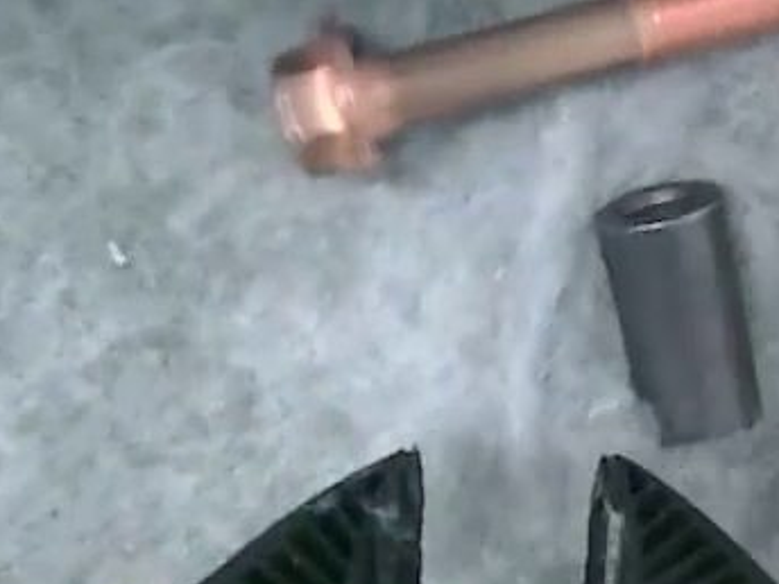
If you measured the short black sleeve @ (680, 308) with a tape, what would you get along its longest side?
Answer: Roughly 3.9 cm.
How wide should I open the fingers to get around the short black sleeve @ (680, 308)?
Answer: Roughly 1.8 cm.
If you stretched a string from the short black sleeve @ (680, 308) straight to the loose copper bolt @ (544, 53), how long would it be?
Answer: Roughly 4.0 cm.
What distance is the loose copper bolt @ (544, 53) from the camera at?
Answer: Roughly 13.3 cm.
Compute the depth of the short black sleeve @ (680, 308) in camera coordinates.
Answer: Roughly 14.5 cm.
